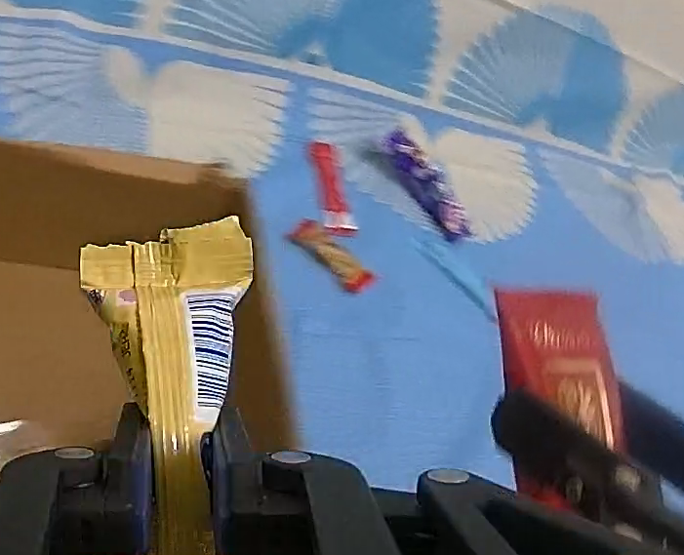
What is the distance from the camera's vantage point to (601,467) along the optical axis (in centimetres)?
16.7

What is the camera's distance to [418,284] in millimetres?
601

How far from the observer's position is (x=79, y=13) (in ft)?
1.824

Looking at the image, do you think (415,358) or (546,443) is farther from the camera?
(415,358)

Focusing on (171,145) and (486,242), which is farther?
(486,242)

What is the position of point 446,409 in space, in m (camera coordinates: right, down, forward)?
(0.080, 0.097, 0.534)

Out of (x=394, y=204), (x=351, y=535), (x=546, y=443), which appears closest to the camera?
(x=351, y=535)

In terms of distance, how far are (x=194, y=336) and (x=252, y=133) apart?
501 mm

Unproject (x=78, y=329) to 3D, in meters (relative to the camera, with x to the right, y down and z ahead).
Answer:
(-0.159, 0.032, 0.419)

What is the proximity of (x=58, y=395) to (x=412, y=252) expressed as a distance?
0.335 meters

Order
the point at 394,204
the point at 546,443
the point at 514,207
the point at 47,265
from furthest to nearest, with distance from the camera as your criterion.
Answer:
the point at 514,207, the point at 394,204, the point at 47,265, the point at 546,443

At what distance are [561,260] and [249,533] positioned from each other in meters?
0.656

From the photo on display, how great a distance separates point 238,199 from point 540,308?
0.753 ft

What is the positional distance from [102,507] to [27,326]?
348mm

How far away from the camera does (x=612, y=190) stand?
825 mm

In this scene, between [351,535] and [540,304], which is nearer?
[351,535]

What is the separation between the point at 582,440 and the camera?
0.178 meters

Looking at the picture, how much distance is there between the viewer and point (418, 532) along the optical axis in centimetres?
9.3

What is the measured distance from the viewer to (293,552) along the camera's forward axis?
0.313ft

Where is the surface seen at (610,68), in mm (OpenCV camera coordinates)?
(327, -238, 796)

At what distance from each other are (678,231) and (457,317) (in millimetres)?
412

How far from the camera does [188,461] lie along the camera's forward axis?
12.9cm

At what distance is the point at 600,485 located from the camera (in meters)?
0.164
